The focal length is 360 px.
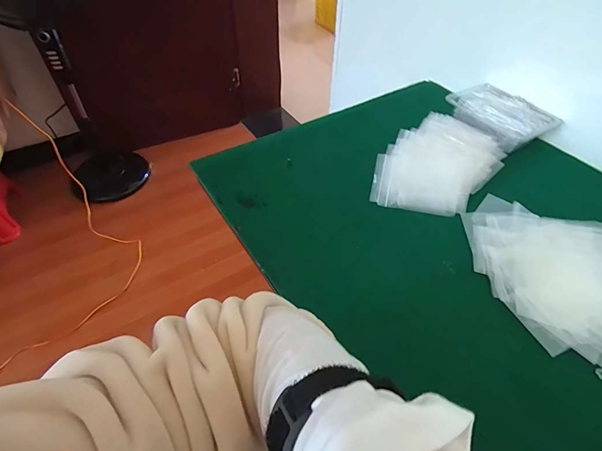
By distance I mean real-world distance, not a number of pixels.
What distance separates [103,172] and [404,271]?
1.545m

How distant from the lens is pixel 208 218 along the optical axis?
146.6cm

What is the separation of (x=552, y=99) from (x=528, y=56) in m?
0.112

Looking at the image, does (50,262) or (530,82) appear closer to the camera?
(530,82)

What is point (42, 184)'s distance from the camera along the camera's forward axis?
4.777 ft

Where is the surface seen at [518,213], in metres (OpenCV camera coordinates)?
(0.340, -0.020, 0.565)

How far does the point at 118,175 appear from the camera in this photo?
63.95 inches

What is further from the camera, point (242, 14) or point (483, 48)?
point (242, 14)

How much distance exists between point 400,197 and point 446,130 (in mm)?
169

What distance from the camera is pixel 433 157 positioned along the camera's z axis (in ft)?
1.916

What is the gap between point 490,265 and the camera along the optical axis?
0.496 metres

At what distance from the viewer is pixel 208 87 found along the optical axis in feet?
6.180

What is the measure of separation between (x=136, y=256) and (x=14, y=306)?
458mm

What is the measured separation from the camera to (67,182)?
57.50 inches

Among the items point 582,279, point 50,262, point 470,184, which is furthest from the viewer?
point 50,262

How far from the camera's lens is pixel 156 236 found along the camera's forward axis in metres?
1.431

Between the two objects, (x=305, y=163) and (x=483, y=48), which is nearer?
(x=305, y=163)

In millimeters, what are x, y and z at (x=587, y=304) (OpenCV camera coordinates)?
(359, 99, 454)

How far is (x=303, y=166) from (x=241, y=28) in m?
1.444

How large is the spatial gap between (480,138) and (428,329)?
1.170 feet

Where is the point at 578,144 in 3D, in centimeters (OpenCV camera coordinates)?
(62.1, -18.1, 81.0)

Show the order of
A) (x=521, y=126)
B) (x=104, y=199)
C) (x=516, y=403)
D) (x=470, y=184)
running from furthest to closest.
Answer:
(x=104, y=199) > (x=521, y=126) > (x=470, y=184) > (x=516, y=403)

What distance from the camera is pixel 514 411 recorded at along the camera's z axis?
0.409 metres
